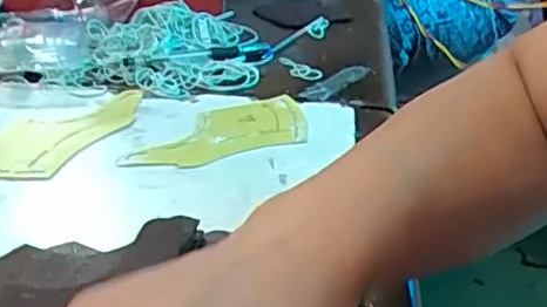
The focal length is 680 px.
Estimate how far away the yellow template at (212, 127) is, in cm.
49.7
